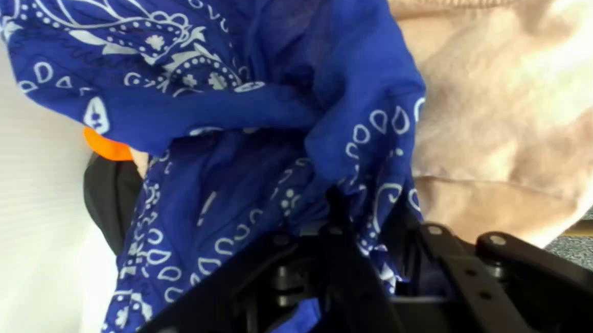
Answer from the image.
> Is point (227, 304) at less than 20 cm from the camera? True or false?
true
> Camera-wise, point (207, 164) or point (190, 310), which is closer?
point (190, 310)
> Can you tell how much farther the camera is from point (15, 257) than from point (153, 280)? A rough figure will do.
11 cm
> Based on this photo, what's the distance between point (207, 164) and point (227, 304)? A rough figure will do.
8 cm
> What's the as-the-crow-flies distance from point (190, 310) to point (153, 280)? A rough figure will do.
7 cm
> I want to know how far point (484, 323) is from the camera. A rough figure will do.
8 cm
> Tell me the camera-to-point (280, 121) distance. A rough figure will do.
16 cm
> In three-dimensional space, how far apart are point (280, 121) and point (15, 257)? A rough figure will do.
23 cm
